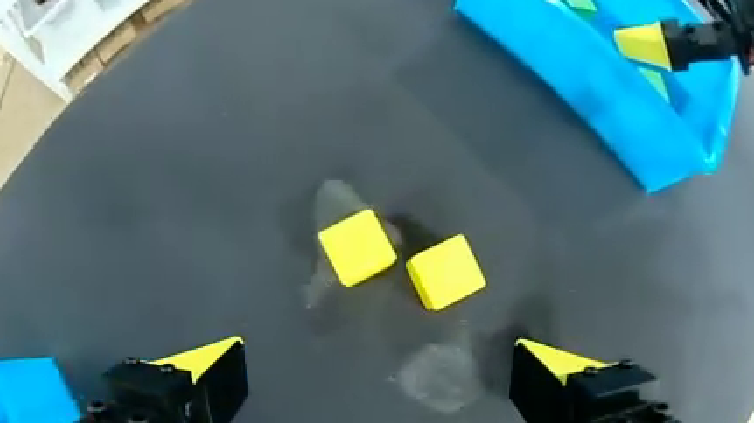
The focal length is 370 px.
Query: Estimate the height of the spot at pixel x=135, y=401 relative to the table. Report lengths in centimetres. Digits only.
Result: 14.3
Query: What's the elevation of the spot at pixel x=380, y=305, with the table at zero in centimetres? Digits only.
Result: 0.0
